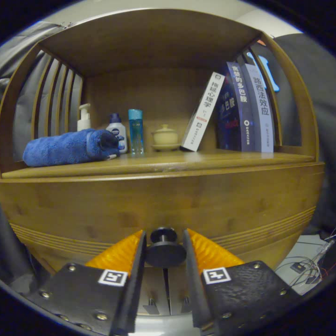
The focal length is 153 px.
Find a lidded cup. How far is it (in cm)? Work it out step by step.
Location: (166, 136)
Edge pixels: (153, 138), (178, 136)
Size in the image = sqrt((178 - 153)^2 + (138 - 136)^2) = 25 px
Real size: about 6.8 cm
Depth = focal length * real size / size in the image = 153 * 6.8 / 25 = 41.6 cm
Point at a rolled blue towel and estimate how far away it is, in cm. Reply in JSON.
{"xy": [68, 148], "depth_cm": 20.1}
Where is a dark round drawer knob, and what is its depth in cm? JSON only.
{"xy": [165, 251], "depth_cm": 10.7}
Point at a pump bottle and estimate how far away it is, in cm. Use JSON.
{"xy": [84, 117], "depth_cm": 38.1}
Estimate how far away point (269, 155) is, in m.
0.214
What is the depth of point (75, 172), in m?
0.151
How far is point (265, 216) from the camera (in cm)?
15.4
